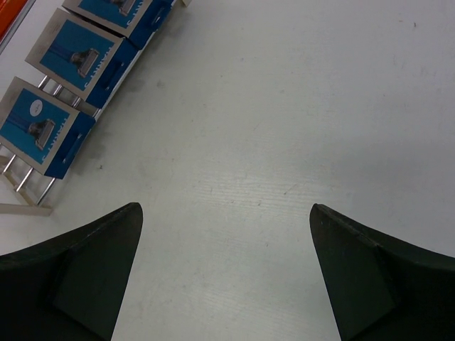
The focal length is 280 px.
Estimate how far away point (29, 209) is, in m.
0.441
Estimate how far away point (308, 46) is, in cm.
38.8
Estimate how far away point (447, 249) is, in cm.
28.9
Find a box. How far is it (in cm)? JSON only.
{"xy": [43, 131], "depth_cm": 43.6}
